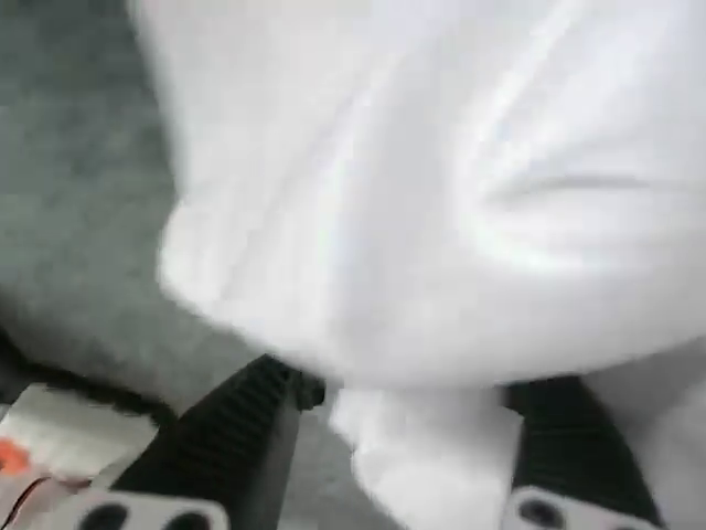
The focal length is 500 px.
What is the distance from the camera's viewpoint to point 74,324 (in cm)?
17.6

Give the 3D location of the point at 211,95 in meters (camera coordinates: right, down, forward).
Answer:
(-0.031, -0.037, 0.113)

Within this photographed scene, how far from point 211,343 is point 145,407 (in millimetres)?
61

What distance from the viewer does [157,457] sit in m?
0.084

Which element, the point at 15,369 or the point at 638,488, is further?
the point at 15,369

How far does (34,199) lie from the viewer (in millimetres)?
141

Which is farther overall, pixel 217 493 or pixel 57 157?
pixel 57 157

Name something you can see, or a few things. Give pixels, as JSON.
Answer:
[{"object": "white shirt", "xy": [441, 199]}]

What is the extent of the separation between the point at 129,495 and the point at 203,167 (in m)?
0.071

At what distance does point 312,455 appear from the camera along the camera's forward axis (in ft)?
0.658

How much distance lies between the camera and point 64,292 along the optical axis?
0.165m

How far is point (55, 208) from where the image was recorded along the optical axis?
0.466 ft

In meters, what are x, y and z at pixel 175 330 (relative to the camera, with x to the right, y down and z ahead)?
(-0.057, 0.023, 0.167)

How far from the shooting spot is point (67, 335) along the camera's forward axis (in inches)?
7.12

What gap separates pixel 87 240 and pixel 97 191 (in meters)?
0.019

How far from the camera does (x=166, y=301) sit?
15.9cm

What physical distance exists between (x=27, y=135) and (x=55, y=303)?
6.5cm

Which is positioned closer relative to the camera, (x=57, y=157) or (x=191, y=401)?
(x=57, y=157)
